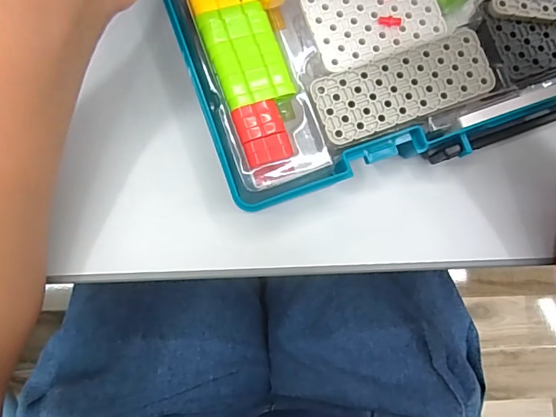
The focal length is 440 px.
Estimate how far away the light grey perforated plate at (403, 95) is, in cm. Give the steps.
Edges: (318, 118), (487, 57)
Physical size ≈ 9.9 cm
Size in pixels = √((487 − 318)² + (118 − 57)²) = 180 px
Depth = focal length × physical size / size in pixels = 440 × 9.9 / 180 = 24.2 cm
